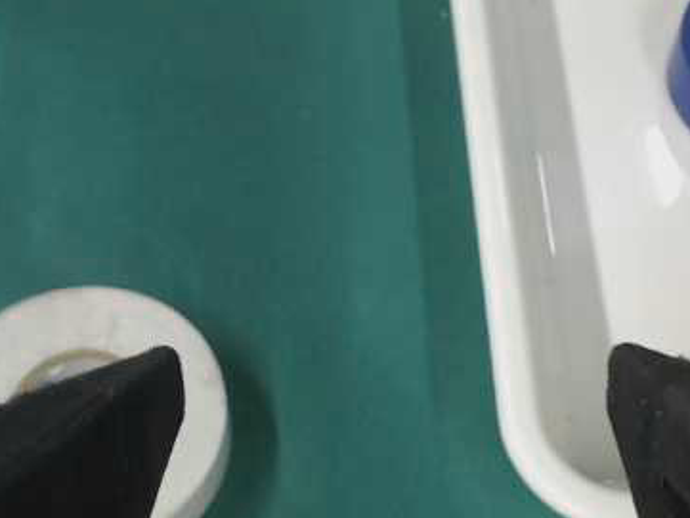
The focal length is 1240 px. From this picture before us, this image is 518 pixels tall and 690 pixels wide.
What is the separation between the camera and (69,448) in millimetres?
117

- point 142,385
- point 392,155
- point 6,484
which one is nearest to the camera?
point 6,484

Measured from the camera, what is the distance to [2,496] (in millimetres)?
103

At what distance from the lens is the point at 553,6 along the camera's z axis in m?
0.411

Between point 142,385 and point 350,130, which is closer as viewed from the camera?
point 142,385

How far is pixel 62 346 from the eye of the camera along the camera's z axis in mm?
317

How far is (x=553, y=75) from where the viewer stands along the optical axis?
1.302 ft

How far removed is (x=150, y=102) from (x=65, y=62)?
0.100 ft

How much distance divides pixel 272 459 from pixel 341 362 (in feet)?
0.112

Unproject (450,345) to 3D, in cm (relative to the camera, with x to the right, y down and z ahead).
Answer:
(2.9, 2.4, 34.6)

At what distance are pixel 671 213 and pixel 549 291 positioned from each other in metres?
0.049

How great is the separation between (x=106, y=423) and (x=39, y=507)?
0.058 ft

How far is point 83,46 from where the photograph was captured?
0.398 m

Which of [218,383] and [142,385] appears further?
[218,383]

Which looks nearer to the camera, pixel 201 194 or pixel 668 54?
pixel 201 194

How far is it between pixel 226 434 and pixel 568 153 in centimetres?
14.3

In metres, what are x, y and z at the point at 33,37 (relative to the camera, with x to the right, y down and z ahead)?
(-0.097, -0.069, 0.399)

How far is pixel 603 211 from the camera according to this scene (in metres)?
0.371

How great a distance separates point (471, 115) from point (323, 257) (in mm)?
60

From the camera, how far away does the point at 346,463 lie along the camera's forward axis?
328 millimetres

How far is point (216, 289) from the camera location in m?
0.354

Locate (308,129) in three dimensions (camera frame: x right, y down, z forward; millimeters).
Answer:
(-11, -40, 383)

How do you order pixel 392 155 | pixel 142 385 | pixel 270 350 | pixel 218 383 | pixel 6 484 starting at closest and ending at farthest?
pixel 6 484 < pixel 142 385 < pixel 218 383 < pixel 270 350 < pixel 392 155
